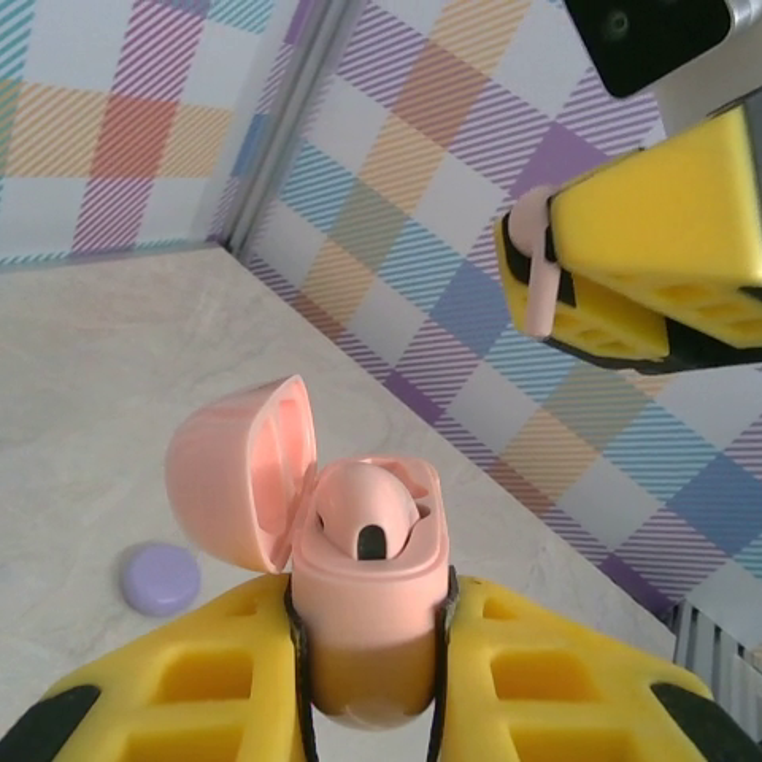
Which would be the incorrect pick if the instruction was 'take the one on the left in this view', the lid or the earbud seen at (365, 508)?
the earbud
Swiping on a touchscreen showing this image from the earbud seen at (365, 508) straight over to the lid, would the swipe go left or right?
left
